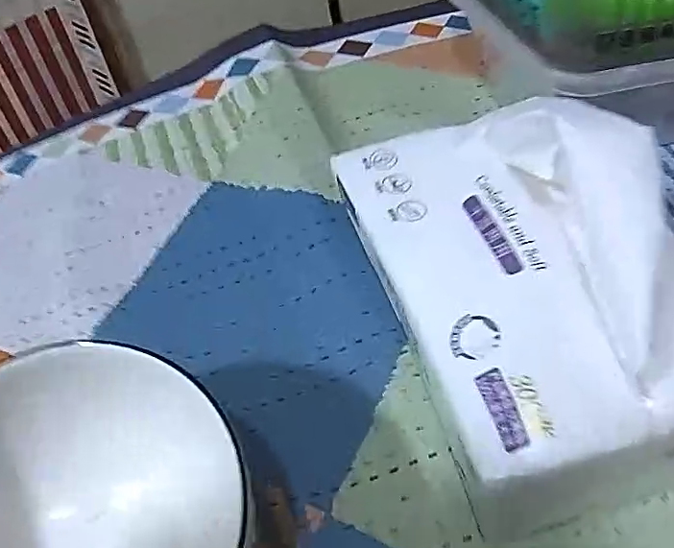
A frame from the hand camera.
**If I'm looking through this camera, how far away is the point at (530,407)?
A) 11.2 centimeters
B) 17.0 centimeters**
B

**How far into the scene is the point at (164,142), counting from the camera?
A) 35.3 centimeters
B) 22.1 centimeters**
A

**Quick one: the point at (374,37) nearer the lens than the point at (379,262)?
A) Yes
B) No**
B

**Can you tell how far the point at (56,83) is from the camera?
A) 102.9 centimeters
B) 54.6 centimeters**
A

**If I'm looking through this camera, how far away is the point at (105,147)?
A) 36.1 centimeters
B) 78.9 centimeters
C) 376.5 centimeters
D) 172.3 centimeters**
A

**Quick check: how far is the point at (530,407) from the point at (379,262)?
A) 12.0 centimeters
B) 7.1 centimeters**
B

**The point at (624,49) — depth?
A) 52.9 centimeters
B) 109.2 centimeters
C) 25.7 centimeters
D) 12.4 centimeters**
C

